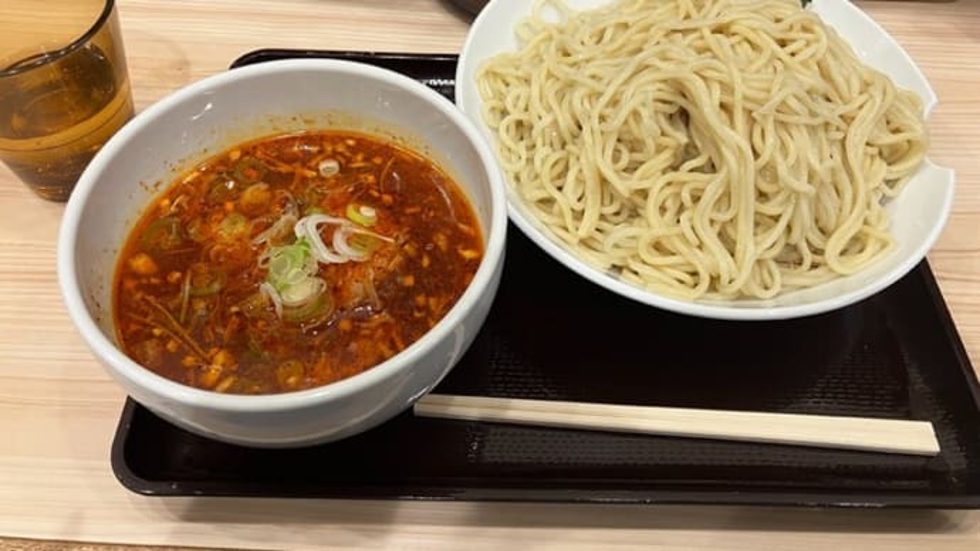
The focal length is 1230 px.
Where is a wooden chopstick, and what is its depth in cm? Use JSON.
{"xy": [692, 423], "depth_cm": 48.6}
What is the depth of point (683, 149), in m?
0.558
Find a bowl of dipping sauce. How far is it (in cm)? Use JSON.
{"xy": [284, 252], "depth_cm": 46.7}
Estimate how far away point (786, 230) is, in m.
0.537
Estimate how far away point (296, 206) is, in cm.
49.2
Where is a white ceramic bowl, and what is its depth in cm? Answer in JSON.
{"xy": [225, 128], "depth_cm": 50.0}
